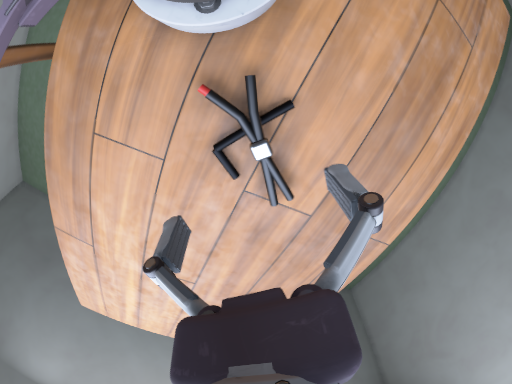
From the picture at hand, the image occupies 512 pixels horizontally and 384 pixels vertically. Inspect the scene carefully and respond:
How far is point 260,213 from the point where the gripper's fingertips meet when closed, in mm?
201

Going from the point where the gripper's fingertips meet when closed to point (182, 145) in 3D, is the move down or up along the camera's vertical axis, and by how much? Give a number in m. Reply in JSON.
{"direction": "up", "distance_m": 0.066}

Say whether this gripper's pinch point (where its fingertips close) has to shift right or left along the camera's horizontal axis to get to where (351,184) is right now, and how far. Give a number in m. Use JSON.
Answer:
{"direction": "right", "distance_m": 0.049}

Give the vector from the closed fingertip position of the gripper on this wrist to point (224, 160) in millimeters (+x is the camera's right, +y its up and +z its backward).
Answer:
(-38, 45, -136)

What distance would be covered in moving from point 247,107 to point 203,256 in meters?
0.27

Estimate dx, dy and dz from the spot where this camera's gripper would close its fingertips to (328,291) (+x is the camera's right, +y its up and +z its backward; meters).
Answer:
(0.022, -0.022, 0.077)

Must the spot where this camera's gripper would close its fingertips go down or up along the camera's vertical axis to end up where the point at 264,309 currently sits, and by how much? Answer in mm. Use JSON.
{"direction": "down", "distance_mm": 27}

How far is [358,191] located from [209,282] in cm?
40.9

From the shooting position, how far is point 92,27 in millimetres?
157

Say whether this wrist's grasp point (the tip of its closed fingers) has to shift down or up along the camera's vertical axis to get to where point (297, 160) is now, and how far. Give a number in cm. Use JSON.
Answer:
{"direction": "up", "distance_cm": 4.9}

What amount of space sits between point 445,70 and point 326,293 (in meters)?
0.40

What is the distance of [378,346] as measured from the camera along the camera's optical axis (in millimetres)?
1315

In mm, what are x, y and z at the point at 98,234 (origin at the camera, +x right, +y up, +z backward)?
(-310, -84, -335)

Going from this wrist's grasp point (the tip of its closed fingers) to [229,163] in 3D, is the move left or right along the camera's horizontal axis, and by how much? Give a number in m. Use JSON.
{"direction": "left", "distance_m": 0.032}

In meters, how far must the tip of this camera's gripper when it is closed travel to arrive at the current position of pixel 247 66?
0.17

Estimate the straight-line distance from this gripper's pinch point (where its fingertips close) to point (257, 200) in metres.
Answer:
0.19

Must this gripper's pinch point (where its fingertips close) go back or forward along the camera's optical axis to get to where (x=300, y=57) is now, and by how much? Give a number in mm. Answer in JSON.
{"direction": "forward", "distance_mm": 83}

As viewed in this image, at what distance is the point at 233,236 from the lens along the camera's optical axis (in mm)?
351

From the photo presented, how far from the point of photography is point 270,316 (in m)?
0.05

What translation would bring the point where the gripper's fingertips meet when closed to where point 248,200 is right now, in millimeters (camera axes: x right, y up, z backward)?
(-9, -7, -185)
